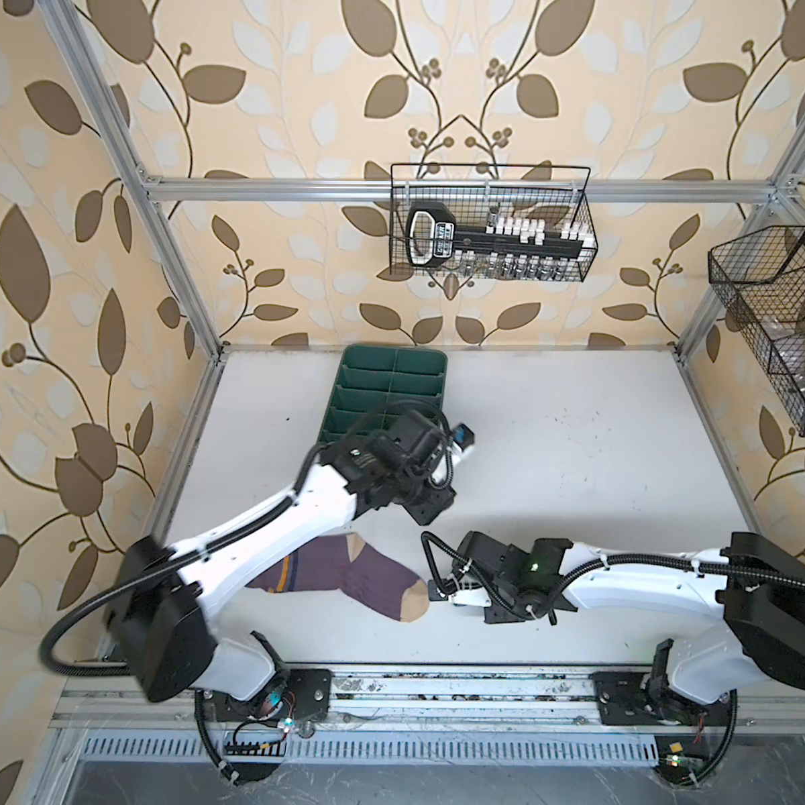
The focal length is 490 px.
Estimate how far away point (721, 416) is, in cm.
113.7
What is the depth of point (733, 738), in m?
0.697
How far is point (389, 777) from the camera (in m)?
0.693
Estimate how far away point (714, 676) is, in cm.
55.9
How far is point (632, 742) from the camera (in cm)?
71.6
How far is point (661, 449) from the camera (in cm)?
104.0
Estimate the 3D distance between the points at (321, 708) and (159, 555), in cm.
45.4
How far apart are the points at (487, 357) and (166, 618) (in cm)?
96.5
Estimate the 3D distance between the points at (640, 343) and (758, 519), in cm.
47.9
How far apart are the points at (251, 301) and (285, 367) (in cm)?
17.4
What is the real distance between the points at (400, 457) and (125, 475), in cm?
62.1
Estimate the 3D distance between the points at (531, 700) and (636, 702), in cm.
15.4
